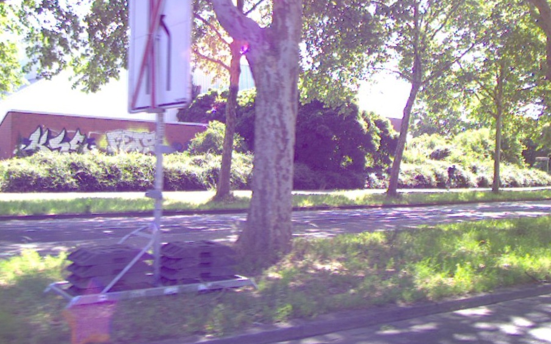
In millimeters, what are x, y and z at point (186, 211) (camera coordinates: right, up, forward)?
(-2646, -1129, 17474)

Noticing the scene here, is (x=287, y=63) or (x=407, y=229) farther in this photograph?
(x=407, y=229)

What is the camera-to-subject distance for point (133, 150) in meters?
30.6

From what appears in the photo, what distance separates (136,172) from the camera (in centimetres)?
2906

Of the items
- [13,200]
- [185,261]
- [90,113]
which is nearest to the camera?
[185,261]

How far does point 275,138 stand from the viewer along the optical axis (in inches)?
329

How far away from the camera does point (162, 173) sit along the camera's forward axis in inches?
1185

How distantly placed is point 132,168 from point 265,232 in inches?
868

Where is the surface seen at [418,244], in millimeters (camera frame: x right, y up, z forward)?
(2113, -1061, 9550)

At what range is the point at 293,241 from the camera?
8.52 metres

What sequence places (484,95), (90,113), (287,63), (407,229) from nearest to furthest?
1. (287,63)
2. (407,229)
3. (90,113)
4. (484,95)

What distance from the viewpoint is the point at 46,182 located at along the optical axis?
86.0 feet

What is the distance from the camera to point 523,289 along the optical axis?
777 centimetres

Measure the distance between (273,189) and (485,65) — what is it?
3185cm

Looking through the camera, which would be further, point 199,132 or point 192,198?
point 199,132

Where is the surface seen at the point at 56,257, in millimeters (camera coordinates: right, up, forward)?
(-2610, -977, 6859)

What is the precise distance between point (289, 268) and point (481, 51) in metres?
36.3

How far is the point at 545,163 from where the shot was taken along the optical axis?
68.5 m

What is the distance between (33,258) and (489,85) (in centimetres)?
3726

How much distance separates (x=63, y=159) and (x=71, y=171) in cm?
91

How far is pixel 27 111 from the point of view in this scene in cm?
3121

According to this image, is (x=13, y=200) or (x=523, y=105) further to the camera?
(x=523, y=105)

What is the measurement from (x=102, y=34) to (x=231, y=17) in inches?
506
